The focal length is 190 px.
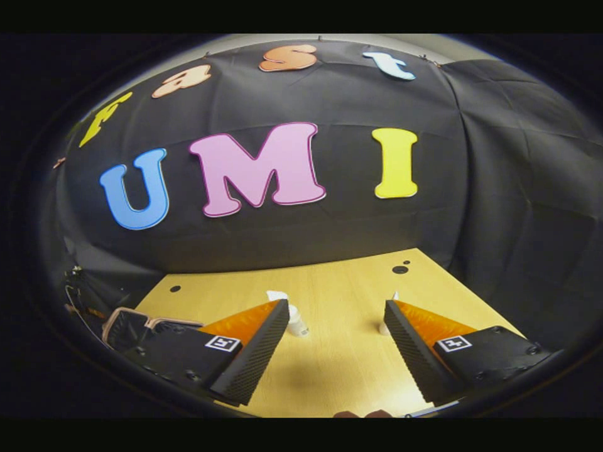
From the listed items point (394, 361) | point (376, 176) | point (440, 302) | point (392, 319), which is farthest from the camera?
point (376, 176)

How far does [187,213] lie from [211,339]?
57.8 centimetres

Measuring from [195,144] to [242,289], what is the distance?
0.580 m

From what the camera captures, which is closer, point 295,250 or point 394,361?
point 394,361

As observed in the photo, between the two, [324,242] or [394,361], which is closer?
[394,361]

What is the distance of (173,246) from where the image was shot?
23.06 inches

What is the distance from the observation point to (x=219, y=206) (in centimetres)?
53.6

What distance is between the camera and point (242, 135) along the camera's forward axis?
0.444 metres

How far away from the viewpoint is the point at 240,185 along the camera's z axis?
0.512 meters

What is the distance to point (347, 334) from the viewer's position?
1.216 ft

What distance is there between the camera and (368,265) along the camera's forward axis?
640mm

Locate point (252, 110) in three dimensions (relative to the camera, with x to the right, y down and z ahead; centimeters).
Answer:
(-15.5, -36.8, 40.9)

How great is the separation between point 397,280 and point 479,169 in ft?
2.152

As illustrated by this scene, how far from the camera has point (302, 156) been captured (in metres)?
0.490

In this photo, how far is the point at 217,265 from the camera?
0.655m

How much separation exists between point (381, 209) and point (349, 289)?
1.023ft

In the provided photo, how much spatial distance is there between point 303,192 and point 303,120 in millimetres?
241

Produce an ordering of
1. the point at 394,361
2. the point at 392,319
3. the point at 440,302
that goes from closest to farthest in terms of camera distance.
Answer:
the point at 392,319 < the point at 394,361 < the point at 440,302

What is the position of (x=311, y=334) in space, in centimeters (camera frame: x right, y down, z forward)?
(1.3, 30.1, 39.4)

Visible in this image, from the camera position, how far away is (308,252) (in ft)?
2.118

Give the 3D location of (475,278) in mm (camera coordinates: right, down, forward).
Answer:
(796, 261, 553)

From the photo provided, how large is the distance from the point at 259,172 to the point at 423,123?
1.834ft

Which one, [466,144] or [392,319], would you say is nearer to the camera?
[392,319]
